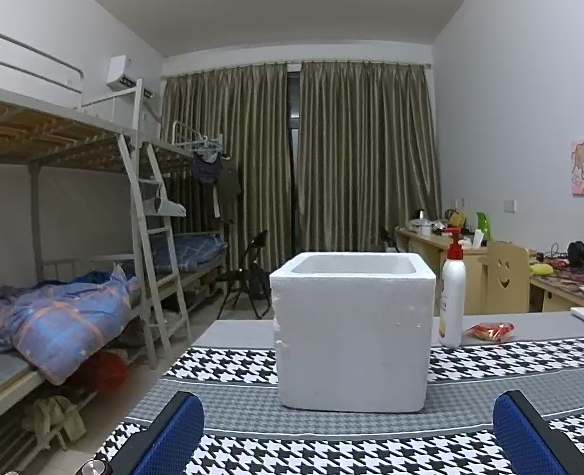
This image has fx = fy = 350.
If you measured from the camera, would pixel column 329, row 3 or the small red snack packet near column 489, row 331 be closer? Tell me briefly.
The nearer one is the small red snack packet near column 489, row 331.
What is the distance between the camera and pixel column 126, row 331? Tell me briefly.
It's about 2279 mm away.
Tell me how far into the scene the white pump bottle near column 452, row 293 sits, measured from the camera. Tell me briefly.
Around 514 mm.
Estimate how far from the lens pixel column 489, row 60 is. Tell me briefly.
Depth: 2336 mm.
